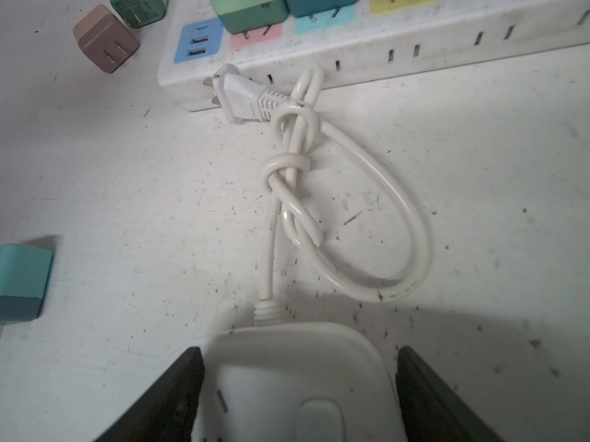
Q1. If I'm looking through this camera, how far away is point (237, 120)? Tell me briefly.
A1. Depth: 0.169 m.

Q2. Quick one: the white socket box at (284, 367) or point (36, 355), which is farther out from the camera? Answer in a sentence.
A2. The more distant is point (36, 355).

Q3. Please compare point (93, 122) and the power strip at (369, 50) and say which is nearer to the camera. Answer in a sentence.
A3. The power strip at (369, 50) sits closer.

